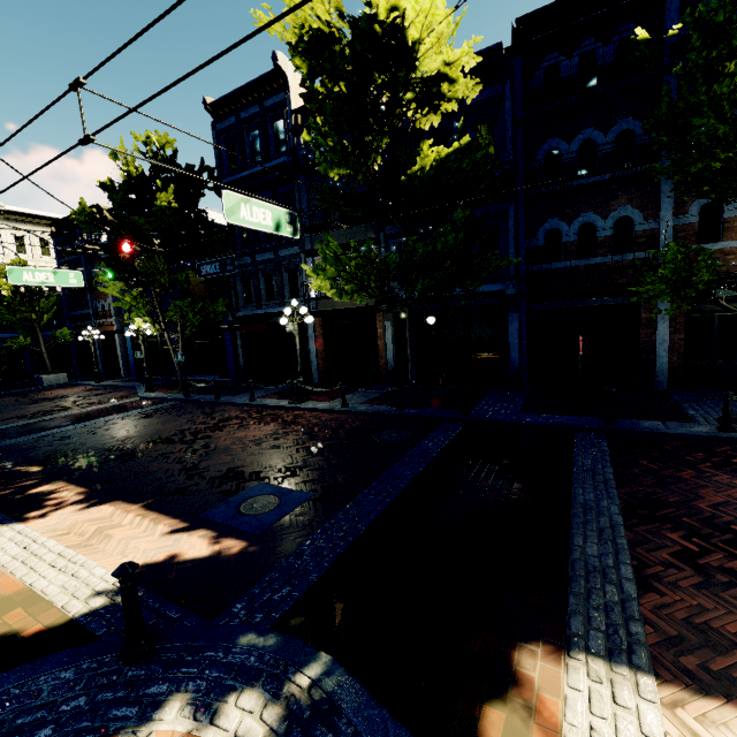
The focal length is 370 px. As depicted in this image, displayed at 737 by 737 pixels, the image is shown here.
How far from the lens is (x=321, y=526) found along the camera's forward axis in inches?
211

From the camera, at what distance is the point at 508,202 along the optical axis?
41.1 ft

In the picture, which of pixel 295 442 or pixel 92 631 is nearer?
pixel 92 631

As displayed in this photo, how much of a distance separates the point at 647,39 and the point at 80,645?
1386 cm

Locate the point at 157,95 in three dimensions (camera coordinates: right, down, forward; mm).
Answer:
(-1916, -2480, 3342)

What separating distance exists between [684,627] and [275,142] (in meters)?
20.6

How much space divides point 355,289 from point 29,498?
8.65 m

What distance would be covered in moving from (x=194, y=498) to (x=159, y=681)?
148 inches

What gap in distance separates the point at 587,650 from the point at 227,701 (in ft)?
9.82

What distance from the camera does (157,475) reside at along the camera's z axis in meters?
7.82

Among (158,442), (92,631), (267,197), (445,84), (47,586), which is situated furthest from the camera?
(267,197)

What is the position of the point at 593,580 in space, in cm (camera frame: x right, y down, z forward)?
(239, 226, 392)

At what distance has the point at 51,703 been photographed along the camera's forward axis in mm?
2984

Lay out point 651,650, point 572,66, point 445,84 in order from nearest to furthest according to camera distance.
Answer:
point 651,650, point 445,84, point 572,66

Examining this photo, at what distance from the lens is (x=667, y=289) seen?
7.98 meters

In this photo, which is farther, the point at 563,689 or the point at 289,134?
the point at 289,134

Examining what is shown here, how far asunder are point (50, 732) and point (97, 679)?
41 cm

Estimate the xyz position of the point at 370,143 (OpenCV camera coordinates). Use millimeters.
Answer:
(44, -5713, 9352)

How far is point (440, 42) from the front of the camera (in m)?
7.69

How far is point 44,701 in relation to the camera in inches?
118

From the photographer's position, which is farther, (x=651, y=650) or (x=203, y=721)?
(x=651, y=650)

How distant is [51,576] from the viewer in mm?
4660

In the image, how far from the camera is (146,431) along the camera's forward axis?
1148 cm
